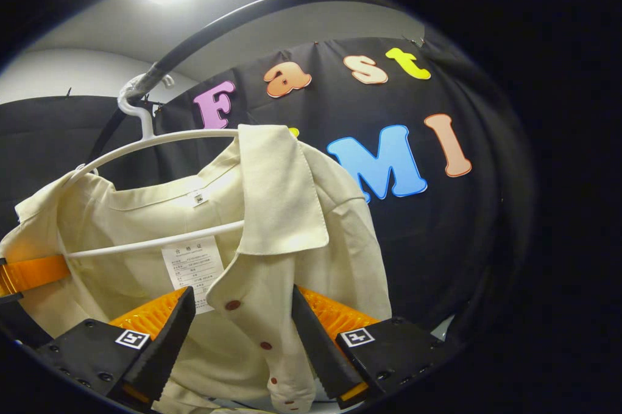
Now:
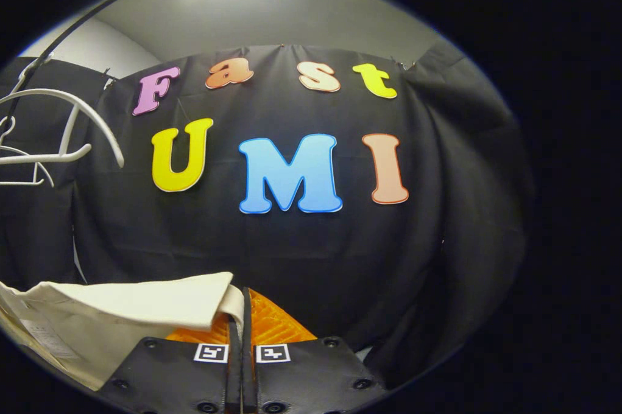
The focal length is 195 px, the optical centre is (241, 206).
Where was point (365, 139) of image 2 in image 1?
[426, 121]
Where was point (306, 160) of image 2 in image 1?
[389, 151]
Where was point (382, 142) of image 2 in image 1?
[439, 121]
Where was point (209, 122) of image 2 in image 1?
[295, 130]
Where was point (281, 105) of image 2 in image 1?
[350, 103]
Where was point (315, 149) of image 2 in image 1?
[393, 140]
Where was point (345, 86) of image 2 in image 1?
[390, 75]
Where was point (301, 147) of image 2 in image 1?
[382, 139]
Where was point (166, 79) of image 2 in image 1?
[223, 95]
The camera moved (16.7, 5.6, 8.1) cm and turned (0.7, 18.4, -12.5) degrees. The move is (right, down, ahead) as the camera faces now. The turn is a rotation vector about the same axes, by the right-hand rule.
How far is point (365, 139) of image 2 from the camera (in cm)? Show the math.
Match in image 1: (426, 121)
Lens distortion: too large to triangulate
Depth ≈ 58.1 cm
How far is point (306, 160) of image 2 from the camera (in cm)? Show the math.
Match in image 1: (389, 151)
Lens distortion: too large to triangulate
Depth ≈ 62.4 cm
